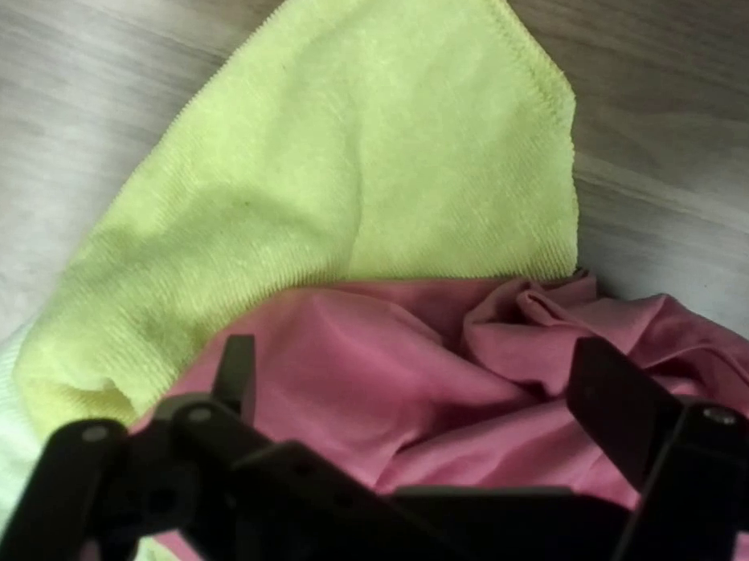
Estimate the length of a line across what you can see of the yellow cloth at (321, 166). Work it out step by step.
Physical size ~ 20.0 cm
Edge pixels: (81, 248), (568, 84)
Apparent size = sqrt((568 - 81)**2 + (248 - 84)**2) = 514 px
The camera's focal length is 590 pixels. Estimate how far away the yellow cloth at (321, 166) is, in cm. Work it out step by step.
Depth = focal length * physical size / apparent size = 590 * 20.0 / 514 = 23.0 cm
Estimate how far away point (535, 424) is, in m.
0.210
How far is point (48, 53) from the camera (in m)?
0.226
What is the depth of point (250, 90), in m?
0.224
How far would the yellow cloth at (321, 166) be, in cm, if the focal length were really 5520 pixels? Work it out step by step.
Depth = focal length * physical size / apparent size = 5520 * 20.0 / 514 = 214.8 cm
